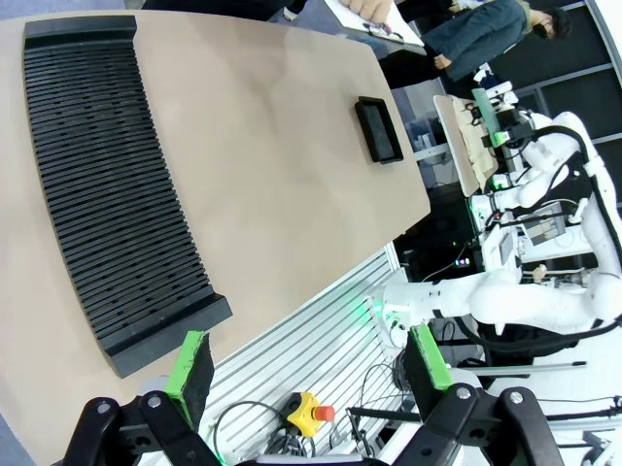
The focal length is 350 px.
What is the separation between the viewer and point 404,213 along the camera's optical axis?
97.9 centimetres

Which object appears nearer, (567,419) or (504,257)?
(567,419)

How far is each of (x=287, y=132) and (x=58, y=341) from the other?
0.55 metres

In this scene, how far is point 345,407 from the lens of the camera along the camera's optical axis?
88.8cm

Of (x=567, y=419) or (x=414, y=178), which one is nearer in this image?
(x=567, y=419)

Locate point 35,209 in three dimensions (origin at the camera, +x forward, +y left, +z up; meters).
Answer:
(0.327, 0.326, 0.035)

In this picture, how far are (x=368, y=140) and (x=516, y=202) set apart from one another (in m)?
1.35

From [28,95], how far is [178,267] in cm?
31.6

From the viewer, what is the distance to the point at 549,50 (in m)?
3.25

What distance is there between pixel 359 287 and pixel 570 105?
440.4 centimetres

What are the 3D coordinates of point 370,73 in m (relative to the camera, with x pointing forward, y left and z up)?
(0.995, -0.185, 0.509)

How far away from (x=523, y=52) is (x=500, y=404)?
4960 mm

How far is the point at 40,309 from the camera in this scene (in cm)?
31.6

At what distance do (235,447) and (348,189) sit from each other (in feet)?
2.02

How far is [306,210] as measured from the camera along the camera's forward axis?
0.69m

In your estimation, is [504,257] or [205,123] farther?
[504,257]

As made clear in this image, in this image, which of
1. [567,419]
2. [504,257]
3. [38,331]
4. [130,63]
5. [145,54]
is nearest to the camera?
[38,331]

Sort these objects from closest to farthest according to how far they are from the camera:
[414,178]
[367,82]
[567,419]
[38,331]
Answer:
[38,331]
[567,419]
[367,82]
[414,178]

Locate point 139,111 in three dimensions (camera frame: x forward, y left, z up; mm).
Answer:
(438, 243, 181)

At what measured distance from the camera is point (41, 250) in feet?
1.07

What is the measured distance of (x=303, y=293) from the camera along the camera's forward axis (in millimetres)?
642

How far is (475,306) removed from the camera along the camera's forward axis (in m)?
0.85

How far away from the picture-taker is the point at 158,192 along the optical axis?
447 millimetres
